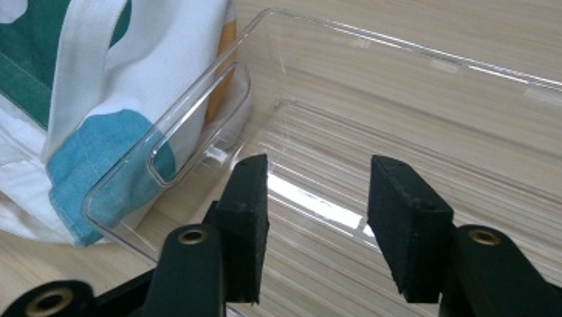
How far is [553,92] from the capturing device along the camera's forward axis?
0.807 ft

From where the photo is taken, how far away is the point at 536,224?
0.632 feet

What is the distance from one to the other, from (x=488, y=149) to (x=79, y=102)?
257 millimetres

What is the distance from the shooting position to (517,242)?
189 millimetres

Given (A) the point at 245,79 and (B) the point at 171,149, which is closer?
(B) the point at 171,149

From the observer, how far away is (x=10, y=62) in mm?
272

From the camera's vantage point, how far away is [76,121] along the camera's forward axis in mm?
198

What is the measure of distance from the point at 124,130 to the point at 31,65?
0.148 meters

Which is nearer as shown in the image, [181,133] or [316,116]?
[181,133]

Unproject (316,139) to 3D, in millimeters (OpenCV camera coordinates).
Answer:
(26, -13, 244)

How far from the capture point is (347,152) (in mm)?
235

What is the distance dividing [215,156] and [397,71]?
162 millimetres

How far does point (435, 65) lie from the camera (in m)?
0.273

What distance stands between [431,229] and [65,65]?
7.49 inches

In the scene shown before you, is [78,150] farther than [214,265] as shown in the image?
Yes

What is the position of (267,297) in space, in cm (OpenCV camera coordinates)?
(-0.8, 7.7, 18.6)

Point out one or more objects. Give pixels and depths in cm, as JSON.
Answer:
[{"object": "bag", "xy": [79, 74], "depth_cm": 18.0}, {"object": "tray", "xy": [443, 121], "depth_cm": 24.2}]

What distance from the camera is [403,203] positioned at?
76mm
